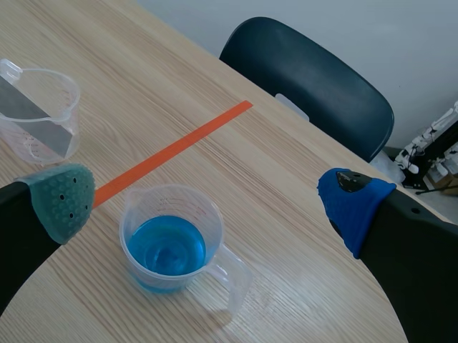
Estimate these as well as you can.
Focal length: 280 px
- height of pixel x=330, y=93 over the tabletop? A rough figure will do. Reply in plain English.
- Pixel x=330, y=93 is 3 centimeters above the tabletop.
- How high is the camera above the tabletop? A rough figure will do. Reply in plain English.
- The lens's height over the tabletop is 32 centimeters.
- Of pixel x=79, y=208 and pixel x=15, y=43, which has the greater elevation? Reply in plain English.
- Of pixel x=79, y=208 and pixel x=15, y=43, pixel x=79, y=208 is higher.
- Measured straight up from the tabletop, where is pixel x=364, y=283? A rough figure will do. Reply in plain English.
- Relative to the tabletop, the height of pixel x=364, y=283 is 0 centimeters.
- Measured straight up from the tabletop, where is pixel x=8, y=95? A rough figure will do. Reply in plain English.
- Relative to the tabletop, the height of pixel x=8, y=95 is 7 centimeters.
